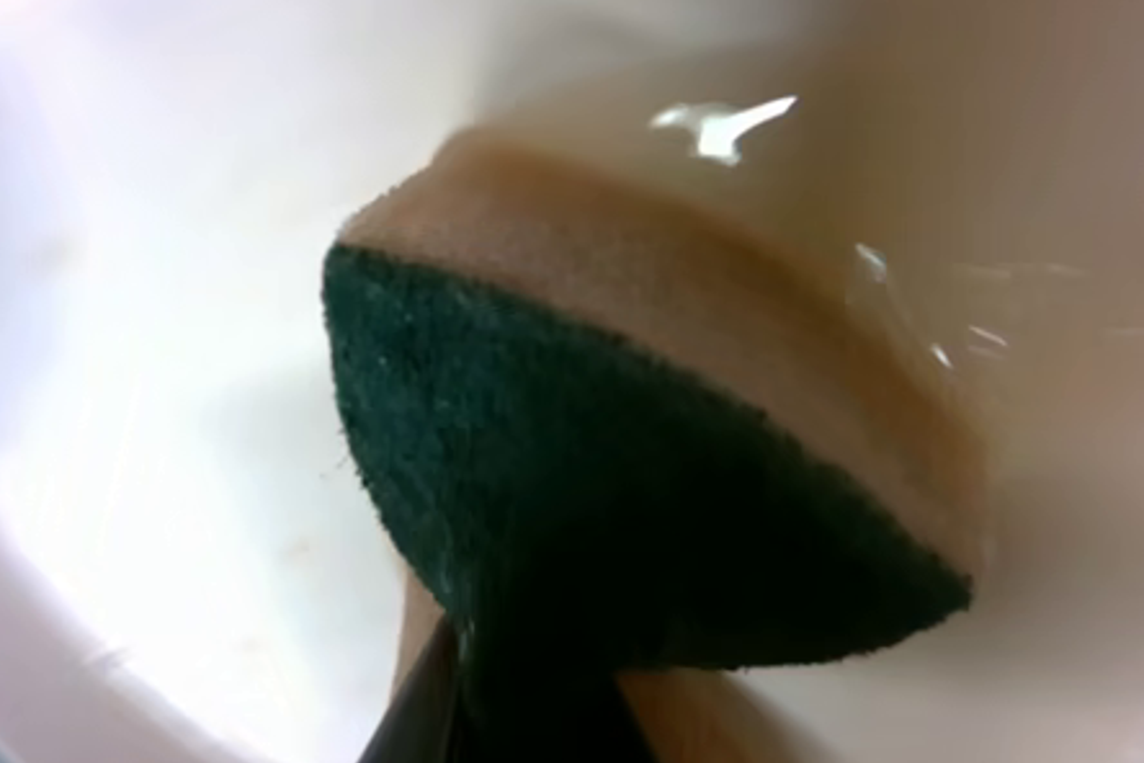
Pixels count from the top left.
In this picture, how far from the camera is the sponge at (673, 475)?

7 centimetres or so.

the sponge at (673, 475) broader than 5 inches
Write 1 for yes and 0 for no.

0

